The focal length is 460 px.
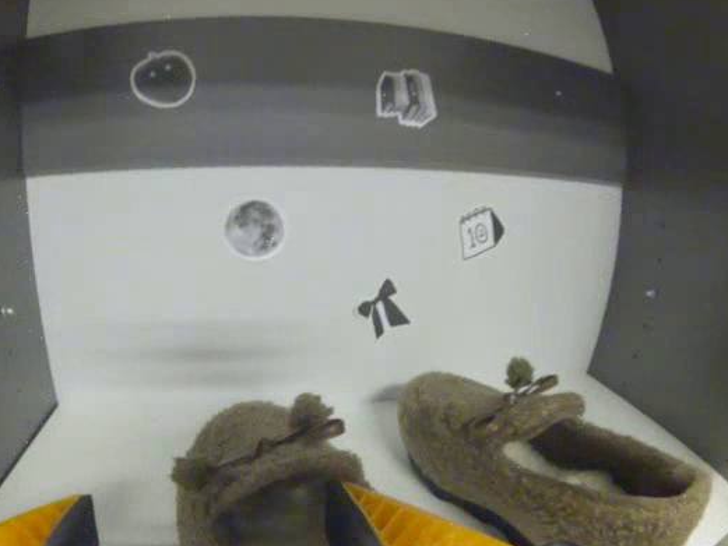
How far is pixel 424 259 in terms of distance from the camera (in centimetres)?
36.5

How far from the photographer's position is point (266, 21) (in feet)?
0.891

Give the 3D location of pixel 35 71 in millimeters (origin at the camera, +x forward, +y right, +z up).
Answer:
(227, -221, 174)

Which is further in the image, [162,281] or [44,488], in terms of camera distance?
[162,281]

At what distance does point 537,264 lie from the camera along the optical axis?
0.402 m

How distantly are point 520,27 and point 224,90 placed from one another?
27.0 cm

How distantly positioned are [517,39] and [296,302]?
0.323 metres

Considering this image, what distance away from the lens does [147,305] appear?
31.0 centimetres

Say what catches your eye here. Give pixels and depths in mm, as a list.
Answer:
- white shelf (140,465): 264 mm

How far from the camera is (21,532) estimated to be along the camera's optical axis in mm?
85

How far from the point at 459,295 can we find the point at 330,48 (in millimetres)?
246

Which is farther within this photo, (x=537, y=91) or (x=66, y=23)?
(x=537, y=91)

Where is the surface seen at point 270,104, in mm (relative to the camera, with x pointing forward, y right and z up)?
(291, -59, 136)

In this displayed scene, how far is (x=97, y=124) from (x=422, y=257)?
10.84 inches

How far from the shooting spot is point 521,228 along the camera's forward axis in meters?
0.383

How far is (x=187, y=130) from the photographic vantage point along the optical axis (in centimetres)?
28.0

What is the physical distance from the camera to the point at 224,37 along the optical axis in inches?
10.48
